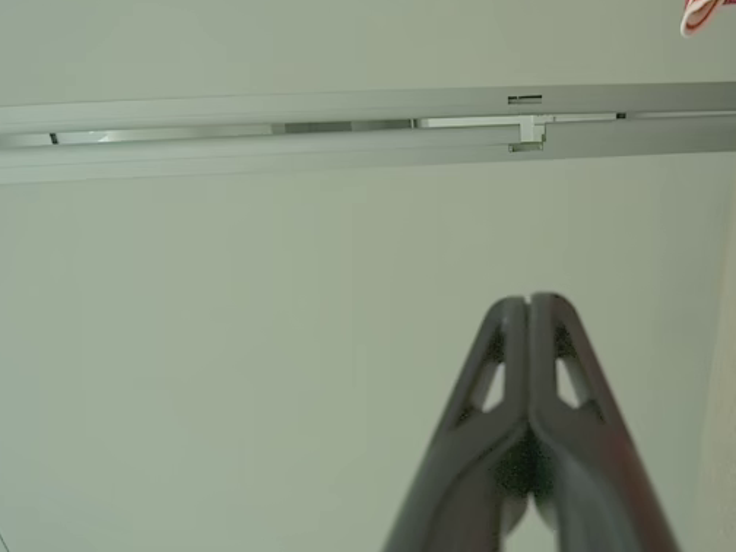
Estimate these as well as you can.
Input: Compare the depth of pixel (x=267, y=548) and pixel (x=111, y=158); which is closer to the camera?
Output: Pixel (x=111, y=158)
Input: Compare the depth of pixel (x=47, y=516) and pixel (x=177, y=221); which is closer to the camera?
Output: Pixel (x=177, y=221)
Input: Tell me how far into the scene pixel (x=446, y=348) sits, measured from the camera.
Output: Approx. 650 mm
Input: Give me the depth of pixel (x=412, y=250).
Output: Approx. 611 mm
Input: How far does the camera sit from pixel (x=362, y=161)?
Output: Approx. 580 mm
